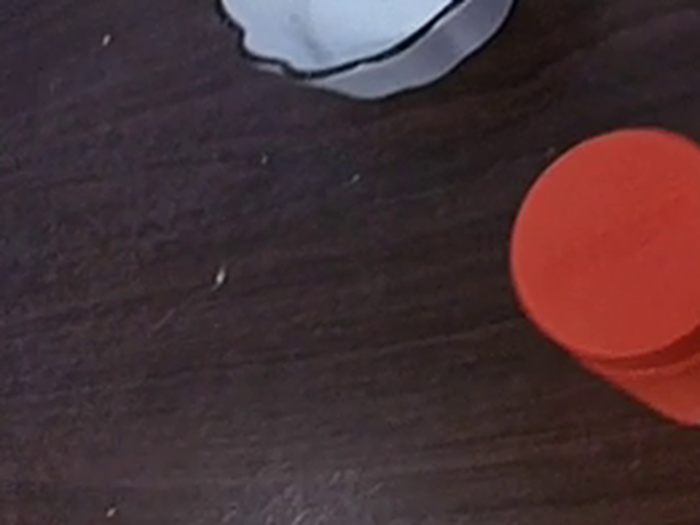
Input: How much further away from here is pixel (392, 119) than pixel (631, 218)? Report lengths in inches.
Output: about 7.0 inches
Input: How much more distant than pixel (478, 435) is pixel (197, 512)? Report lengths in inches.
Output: about 2.0 inches
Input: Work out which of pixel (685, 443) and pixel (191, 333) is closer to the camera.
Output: pixel (685, 443)
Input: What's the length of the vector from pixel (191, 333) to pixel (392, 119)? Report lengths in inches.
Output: about 4.8 inches
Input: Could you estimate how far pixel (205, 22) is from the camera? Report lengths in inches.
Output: about 17.4 inches
